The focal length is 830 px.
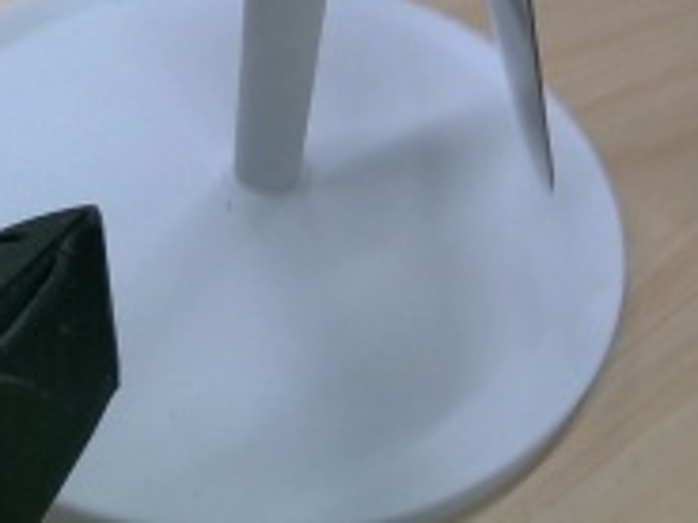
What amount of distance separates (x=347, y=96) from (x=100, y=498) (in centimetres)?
14.2

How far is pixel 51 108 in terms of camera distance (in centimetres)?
23.5

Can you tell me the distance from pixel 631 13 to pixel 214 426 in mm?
261

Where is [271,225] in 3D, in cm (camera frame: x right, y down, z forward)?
(-2.0, -1.0, 22.0)

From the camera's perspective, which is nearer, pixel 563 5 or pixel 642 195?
pixel 642 195

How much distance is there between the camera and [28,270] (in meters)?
0.078

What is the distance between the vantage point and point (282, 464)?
17.9 centimetres

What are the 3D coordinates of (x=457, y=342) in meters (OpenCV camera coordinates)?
(0.027, 0.020, 0.206)

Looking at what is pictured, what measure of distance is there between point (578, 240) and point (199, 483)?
12.4 centimetres

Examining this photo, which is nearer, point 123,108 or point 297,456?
point 297,456

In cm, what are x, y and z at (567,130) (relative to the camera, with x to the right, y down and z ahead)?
(7.1, -4.3, 26.3)

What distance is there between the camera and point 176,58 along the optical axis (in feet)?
0.844

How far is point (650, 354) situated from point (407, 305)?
0.236 ft

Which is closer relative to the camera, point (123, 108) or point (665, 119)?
point (123, 108)

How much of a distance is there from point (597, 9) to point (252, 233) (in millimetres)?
204

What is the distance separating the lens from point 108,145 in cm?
22.9

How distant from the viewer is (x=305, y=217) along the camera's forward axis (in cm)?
22.4

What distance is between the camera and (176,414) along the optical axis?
0.183m

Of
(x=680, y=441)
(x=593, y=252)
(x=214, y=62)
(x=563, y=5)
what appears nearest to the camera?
(x=680, y=441)

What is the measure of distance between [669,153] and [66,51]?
0.204m

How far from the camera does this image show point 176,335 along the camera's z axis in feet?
0.640

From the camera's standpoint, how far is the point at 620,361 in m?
0.224

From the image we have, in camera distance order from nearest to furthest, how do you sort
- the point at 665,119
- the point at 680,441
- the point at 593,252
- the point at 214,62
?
the point at 680,441 → the point at 593,252 → the point at 214,62 → the point at 665,119
